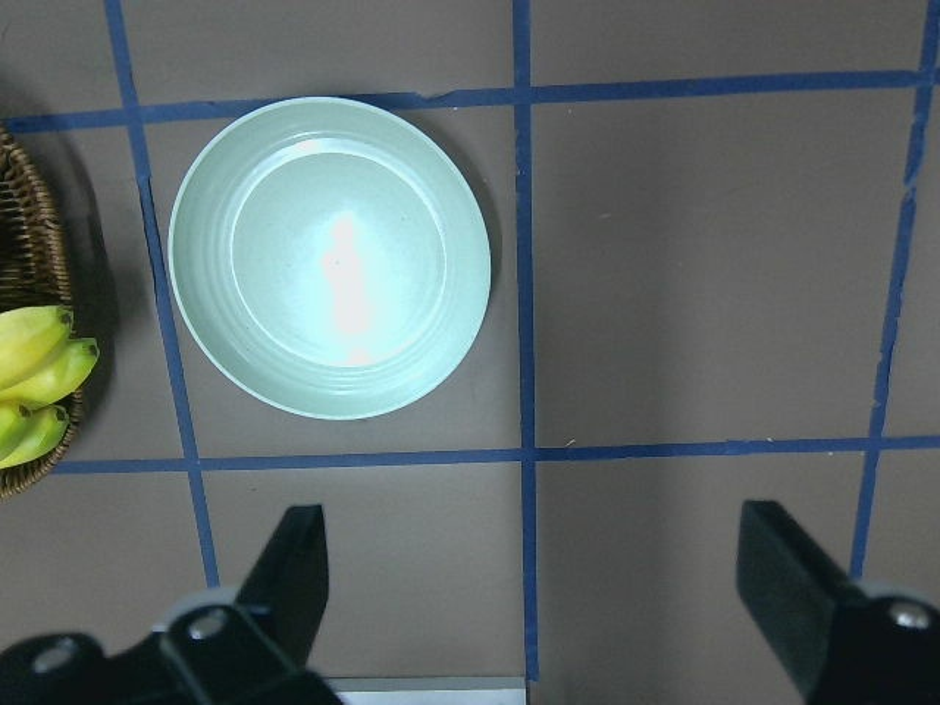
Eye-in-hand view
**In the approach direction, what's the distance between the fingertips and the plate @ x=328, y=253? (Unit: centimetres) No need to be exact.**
approx. 29cm

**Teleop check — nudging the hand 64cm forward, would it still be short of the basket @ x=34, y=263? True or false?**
false

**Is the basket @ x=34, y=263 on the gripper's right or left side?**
left

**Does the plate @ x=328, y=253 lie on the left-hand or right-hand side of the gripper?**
left

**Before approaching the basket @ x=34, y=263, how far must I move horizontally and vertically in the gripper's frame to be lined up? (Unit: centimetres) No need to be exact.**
left: 30cm / up: 4cm

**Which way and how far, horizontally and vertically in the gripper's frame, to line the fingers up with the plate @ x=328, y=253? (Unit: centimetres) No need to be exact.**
left: 12cm / up: 4cm

